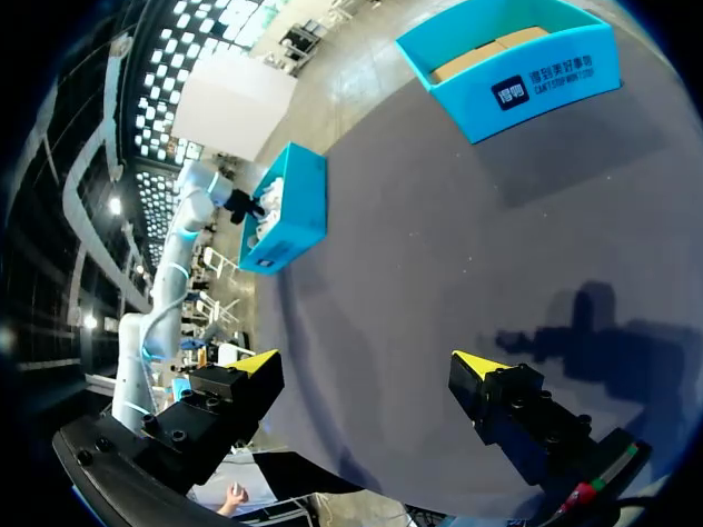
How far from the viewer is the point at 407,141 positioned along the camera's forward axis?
454 millimetres

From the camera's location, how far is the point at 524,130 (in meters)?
0.255

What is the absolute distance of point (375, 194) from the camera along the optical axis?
1.640 feet

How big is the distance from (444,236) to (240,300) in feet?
14.137

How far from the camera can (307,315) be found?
62.0 centimetres

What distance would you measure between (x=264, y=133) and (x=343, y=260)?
6.124m

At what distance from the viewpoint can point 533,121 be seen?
0.790 feet

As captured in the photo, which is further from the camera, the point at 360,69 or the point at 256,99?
the point at 256,99

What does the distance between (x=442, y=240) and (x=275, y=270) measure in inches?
24.58

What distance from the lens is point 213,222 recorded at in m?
7.011

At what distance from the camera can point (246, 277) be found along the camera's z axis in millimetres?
3875

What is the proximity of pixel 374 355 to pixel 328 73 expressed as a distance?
4.939 meters

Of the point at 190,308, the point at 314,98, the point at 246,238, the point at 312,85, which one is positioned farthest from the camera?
the point at 190,308

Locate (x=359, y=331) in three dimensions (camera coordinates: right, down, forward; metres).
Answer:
(0.016, 0.138, 0.457)

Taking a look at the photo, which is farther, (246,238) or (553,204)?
(246,238)

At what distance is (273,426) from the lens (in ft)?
2.358

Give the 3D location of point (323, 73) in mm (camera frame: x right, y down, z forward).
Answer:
(-673, -3974, 3696)

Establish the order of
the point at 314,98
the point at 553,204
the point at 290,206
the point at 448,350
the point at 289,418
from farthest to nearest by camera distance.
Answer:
the point at 314,98 > the point at 289,418 > the point at 290,206 > the point at 448,350 > the point at 553,204

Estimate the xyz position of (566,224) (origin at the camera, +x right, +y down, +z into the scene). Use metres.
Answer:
(0.277, -0.055, 0.204)

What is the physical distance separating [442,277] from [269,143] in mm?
5886

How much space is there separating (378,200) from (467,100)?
283 millimetres

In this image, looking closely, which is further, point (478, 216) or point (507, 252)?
point (478, 216)

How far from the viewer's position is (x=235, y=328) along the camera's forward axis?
4089 mm
